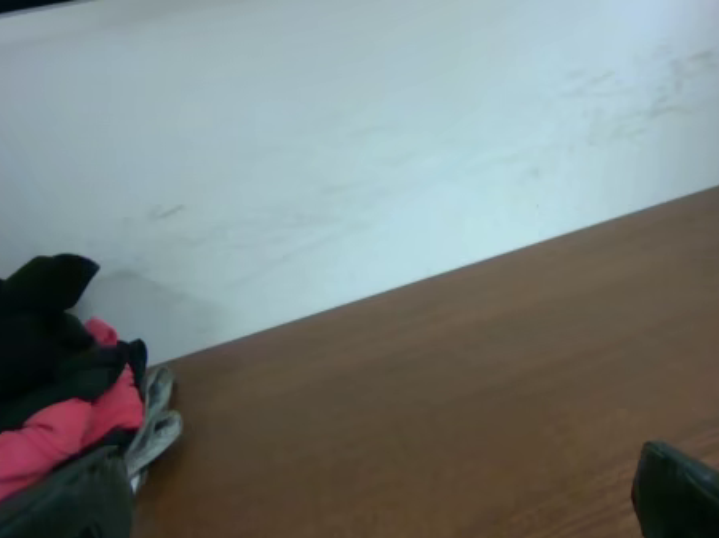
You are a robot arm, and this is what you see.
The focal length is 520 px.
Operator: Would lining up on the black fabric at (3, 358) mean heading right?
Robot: No.
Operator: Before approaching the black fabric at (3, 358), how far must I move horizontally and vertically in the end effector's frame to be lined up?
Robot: Left 27.9 cm, down 13.9 cm.
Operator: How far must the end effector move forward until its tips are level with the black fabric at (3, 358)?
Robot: 24.2 cm.
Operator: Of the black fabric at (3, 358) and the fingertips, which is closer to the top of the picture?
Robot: The black fabric at (3, 358).
